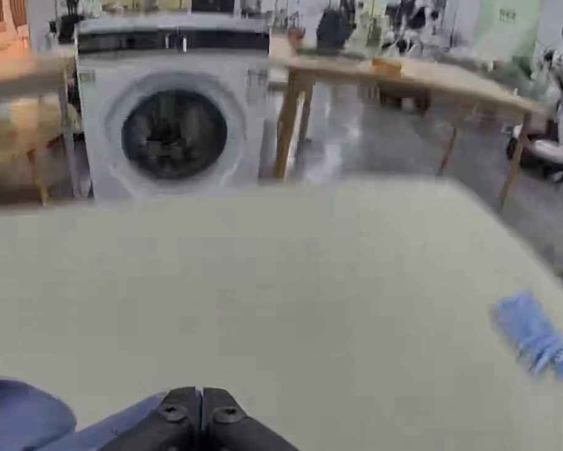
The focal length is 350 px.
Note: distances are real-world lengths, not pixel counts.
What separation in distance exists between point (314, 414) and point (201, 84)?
0.966m

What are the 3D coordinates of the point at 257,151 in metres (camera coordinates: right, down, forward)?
(-0.078, -0.257, 1.218)

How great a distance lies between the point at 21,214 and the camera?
0.513 m

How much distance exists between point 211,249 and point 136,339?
19.1cm

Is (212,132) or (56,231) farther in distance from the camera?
(212,132)

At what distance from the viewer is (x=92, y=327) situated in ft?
1.186

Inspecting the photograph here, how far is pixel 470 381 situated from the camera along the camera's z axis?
0.385 metres

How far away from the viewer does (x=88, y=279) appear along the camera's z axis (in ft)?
1.388

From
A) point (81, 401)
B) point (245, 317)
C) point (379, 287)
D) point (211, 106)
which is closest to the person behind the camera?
point (81, 401)

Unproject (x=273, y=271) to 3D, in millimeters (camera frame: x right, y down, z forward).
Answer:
(-11, 65, 498)

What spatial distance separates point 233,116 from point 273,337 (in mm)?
875

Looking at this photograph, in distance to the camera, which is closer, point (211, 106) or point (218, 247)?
point (218, 247)

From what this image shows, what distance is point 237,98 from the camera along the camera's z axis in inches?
42.52

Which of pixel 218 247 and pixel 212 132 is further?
pixel 212 132

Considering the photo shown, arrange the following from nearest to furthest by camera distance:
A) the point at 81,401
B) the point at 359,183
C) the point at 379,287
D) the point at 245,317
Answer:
1. the point at 81,401
2. the point at 245,317
3. the point at 379,287
4. the point at 359,183

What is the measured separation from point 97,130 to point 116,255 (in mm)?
695

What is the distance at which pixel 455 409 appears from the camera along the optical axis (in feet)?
1.155

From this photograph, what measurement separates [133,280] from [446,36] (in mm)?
4454

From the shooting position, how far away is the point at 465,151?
10.637ft

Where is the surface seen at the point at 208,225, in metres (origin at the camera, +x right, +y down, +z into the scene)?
(-0.118, 0.000, 0.566)

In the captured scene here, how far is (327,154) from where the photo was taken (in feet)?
8.648

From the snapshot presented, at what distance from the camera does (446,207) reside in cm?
75.1

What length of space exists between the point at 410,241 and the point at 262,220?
0.268 metres
